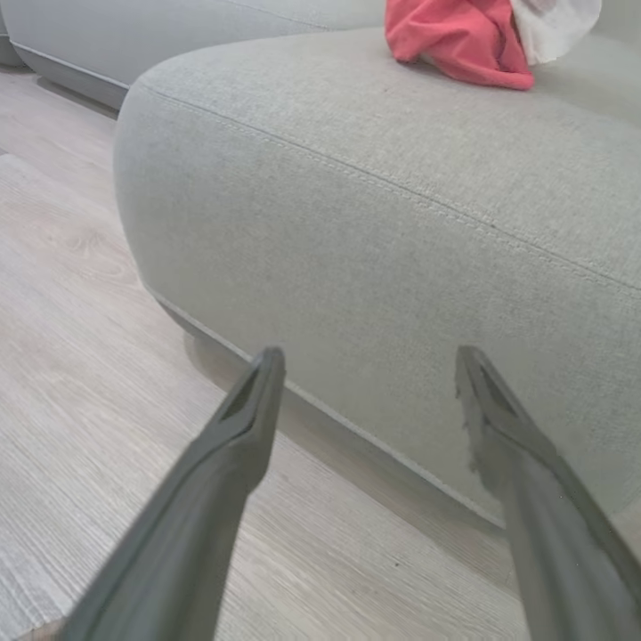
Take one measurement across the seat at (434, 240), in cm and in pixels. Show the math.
Real size: about 33.6 cm
Edge pixels: (427, 481), (439, 76)
Size in the image = sqrt((439 - 427)^2 + (481 - 76)^2) = 405 px
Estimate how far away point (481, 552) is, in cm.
44.5
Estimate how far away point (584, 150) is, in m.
0.302
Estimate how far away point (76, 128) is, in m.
1.061
